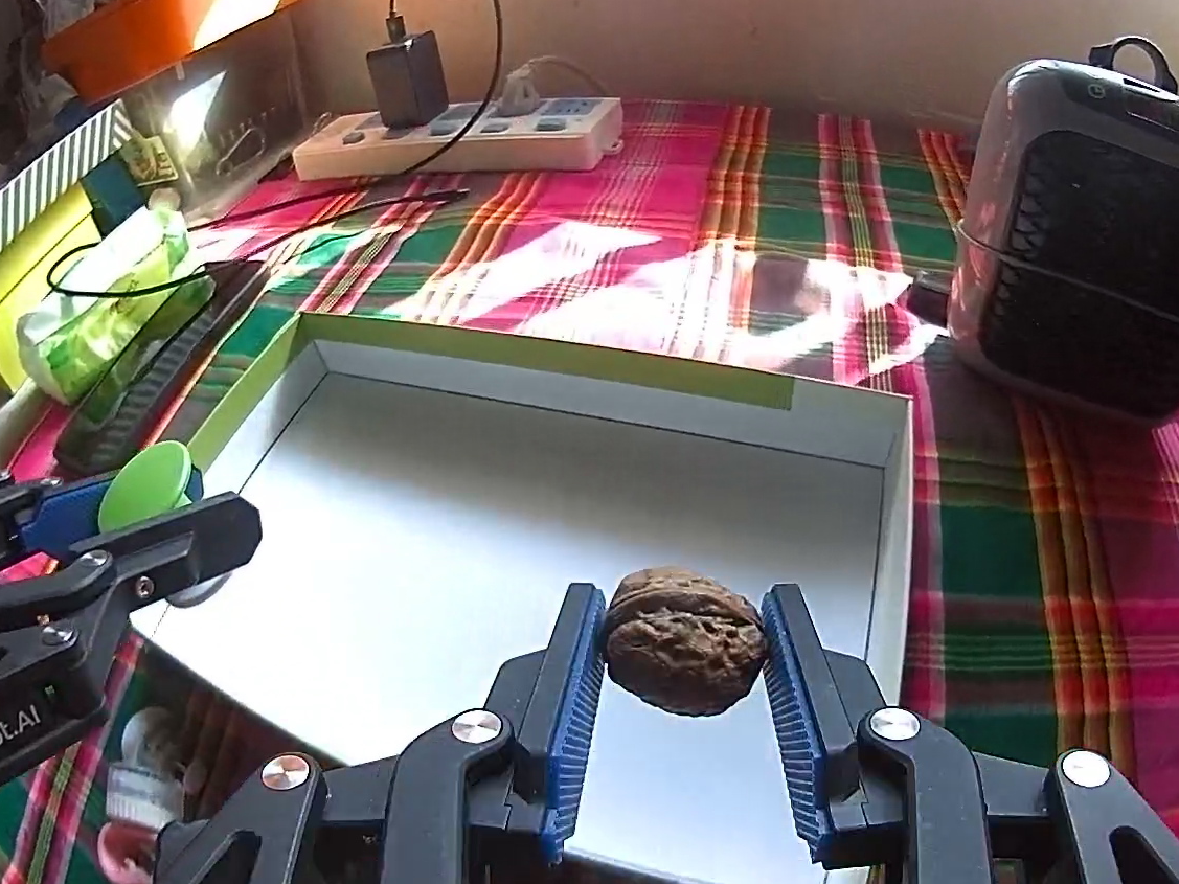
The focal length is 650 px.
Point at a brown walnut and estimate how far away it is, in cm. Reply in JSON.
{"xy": [684, 653], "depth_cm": 10.2}
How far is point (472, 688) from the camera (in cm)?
16.9
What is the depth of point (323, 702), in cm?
16.3
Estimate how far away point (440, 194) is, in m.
0.359
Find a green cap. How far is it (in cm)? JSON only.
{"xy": [145, 485], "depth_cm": 11.9}
